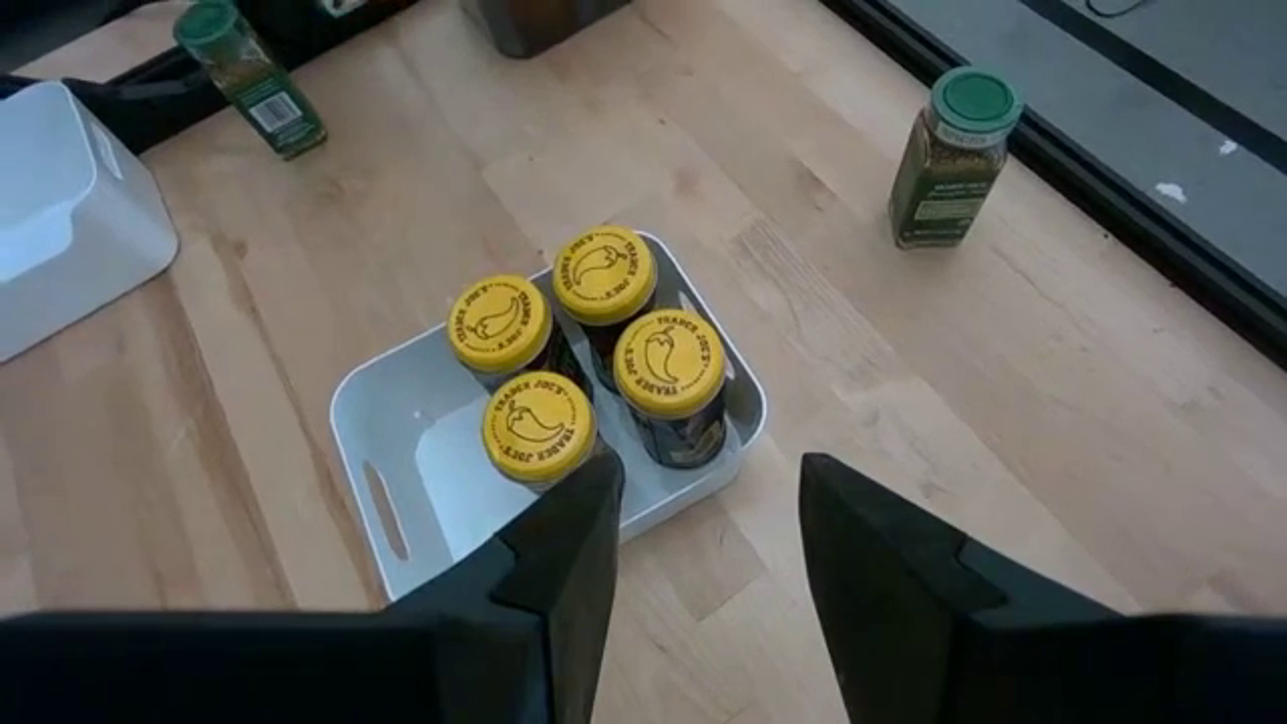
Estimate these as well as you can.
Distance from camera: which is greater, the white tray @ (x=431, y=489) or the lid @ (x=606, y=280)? The white tray.
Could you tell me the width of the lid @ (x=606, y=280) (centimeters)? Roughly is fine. 5 cm.
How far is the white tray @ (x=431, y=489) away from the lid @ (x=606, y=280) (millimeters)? 181 mm.
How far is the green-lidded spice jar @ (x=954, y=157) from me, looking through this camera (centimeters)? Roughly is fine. 34 cm.
